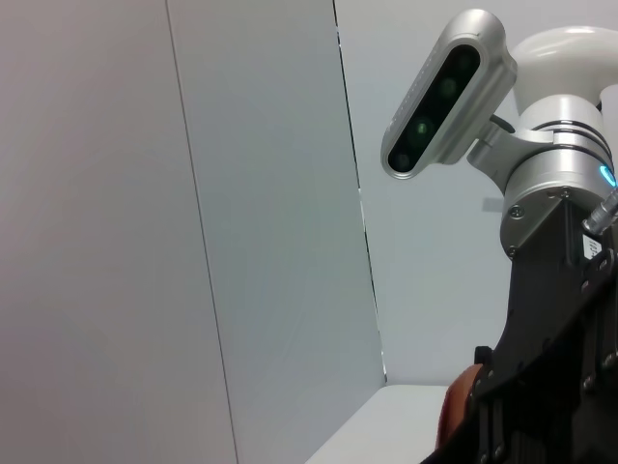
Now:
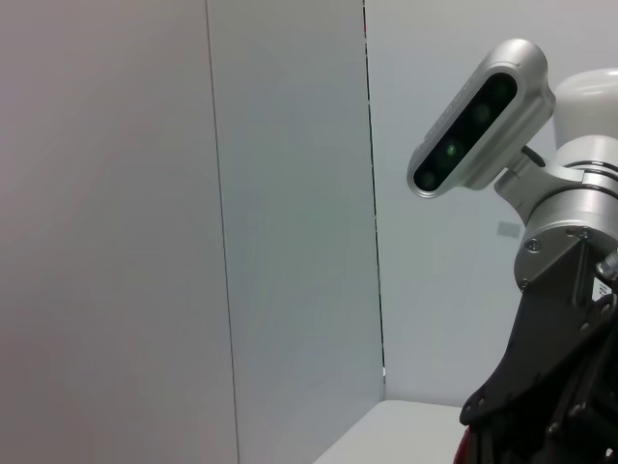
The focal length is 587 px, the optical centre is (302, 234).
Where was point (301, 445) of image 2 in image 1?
[302, 436]
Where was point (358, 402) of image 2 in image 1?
[358, 390]
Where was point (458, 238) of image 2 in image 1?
[444, 219]
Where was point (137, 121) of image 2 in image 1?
[104, 124]
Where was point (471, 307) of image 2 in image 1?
[463, 287]
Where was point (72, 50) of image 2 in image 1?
[31, 58]
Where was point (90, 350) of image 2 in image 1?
[74, 355]
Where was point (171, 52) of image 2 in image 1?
[134, 54]
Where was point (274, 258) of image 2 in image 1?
[259, 252]
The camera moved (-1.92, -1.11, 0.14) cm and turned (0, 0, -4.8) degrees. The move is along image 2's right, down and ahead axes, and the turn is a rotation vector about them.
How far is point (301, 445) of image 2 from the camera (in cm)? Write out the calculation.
Match in image 1: (302, 436)
Lens distortion: small
Without the rotation = (302, 436) rotated by (0, 0, 4.8) degrees = (285, 435)
Parallax in x = 285 - 301 = -16 px
Pixels from centre = 285 - 302 = -17 px
Depth = (focal length * move right - pixels from centre * move ahead) / parallax = (587 * (-1.92) - (-17) * 0.14) / (-16) = (-1127.04 - (-2.38)) / (-16) = -1124.66 / (-16) = 70.3 cm
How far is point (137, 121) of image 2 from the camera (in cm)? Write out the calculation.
Match in image 1: (104, 124)
Lens distortion: small
Without the rotation = (104, 124) rotated by (0, 0, 4.8) degrees = (114, 108)
Parallax in x = 114 - 137 = -23 px
Pixels from centre = 114 - 302 = -188 px
Depth = (focal length * move right - pixels from centre * move ahead) / parallax = (587 * (-1.92) - (-188) * 0.14) / (-23) = (-1127.04 - (-26.32)) / (-23) = -1100.72 / (-23) = 47.9 cm
